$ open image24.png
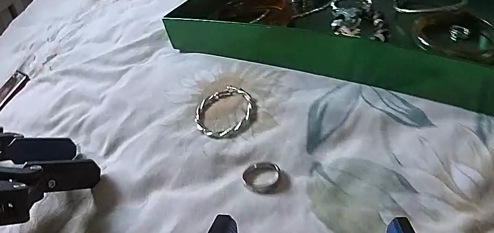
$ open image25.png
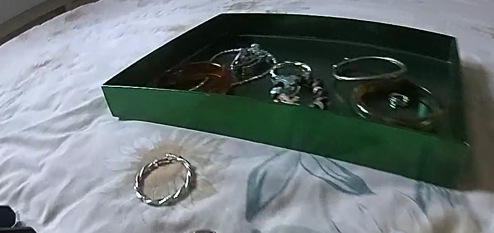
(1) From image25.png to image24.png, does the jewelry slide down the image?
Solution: no
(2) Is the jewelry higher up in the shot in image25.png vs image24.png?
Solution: no
